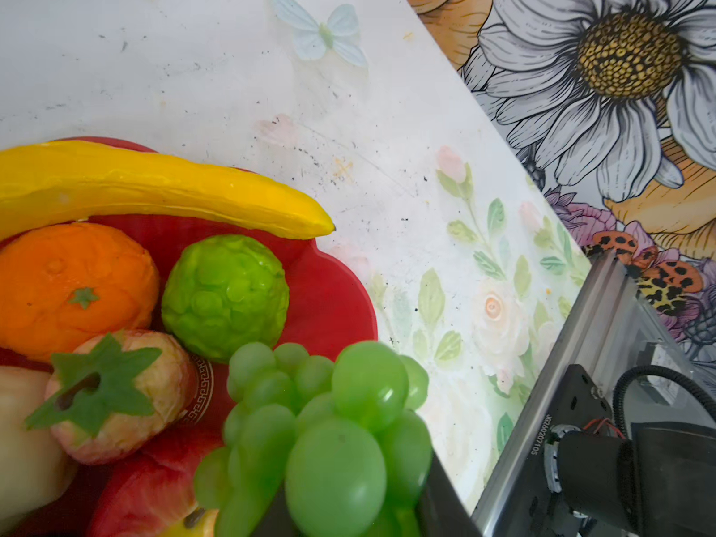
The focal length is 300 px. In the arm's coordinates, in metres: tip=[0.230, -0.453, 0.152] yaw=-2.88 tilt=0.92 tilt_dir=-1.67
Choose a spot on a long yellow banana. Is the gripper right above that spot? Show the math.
Long yellow banana: pixel (26, 187)
Spot straight below the gripper: (281, 408)
Gap right in the picture ≈ -0.128 m
Gap up in the picture ≈ 0.087 m
Picture right, in the arm's axes = (cos(yaw), sin(yaw)) = (cos(-2.88), sin(-2.88)) = (-0.966, -0.259)
Picture up, in the arm's axes = (-sin(yaw), cos(yaw)) = (0.259, -0.966)
Move = gap right × picture right + gap up × picture up = -0.128 × (-0.966, -0.259) + 0.087 × (0.259, -0.966) = (0.146, -0.051) m
New position = tip + move = (0.230, -0.453) + (0.146, -0.051) = (0.376, -0.504) m
Distance to move = √(0.146² + (-0.051)²) = 0.155 m
Lined up (within 0.02 m)? 0.155 ≥ 0.02, so no
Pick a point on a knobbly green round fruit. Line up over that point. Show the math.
Knobbly green round fruit: pixel (226, 287)
Spot straight below the gripper: (281, 408)
Gap right in the picture ≈ -0.046 m
Gap up in the picture ≈ 0.056 m
Picture right, in the arm's axes = (cos(yaw), sin(yaw)) = (cos(-2.88), sin(-2.88)) = (-0.966, -0.259)
Picture up, in the arm's axes = (-sin(yaw), cos(yaw)) = (0.259, -0.966)
Move = gap right × picture right + gap up × picture up = -0.046 × (-0.966, -0.259) + 0.056 × (0.259, -0.966) = (0.059, -0.042) m
New position = tip + move = (0.230, -0.453) + (0.059, -0.042) = (0.289, -0.495) m
Distance to move = √(0.059² + (-0.042)²) = 0.072 m
Lined up before the move (within 0.02 m)? 0.072 ≥ 0.02, so no
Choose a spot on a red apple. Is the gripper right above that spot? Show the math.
Red apple: pixel (149, 498)
Spot straight below the gripper: (281, 408)
Gap right in the picture ≈ -0.062 m
Gap up in the picture ≈ -0.025 m
Picture right, in the arm's axes = (cos(yaw), sin(yaw)) = (cos(-2.88), sin(-2.88)) = (-0.966, -0.259)
Picture up, in the arm's axes = (-sin(yaw), cos(yaw)) = (0.259, -0.966)
Move = gap right × picture right + gap up × picture up = -0.062 × (-0.966, -0.259) + (-0.025) × (0.259, -0.966) = (0.053, 0.040) m
New position = tip + move = (0.230, -0.453) + (0.053, 0.040) = (0.283, -0.413) m
Distance to move = √(0.053² + 0.040²) = 0.066 m
Lined up (within 0.02 m)? 0.066 ≥ 0.02, so no
